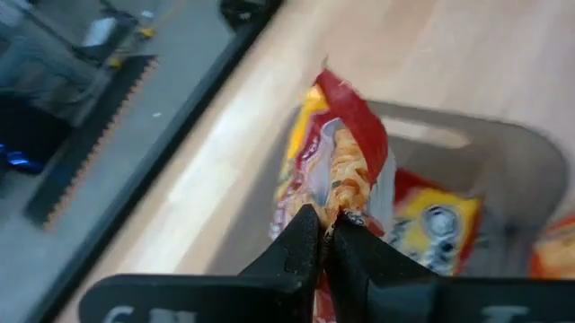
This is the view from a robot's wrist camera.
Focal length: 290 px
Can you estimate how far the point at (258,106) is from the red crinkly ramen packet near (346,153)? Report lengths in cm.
22.8 centimeters.
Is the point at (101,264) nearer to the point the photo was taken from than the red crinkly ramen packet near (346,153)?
Nope.
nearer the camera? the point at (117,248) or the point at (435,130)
The point at (435,130).
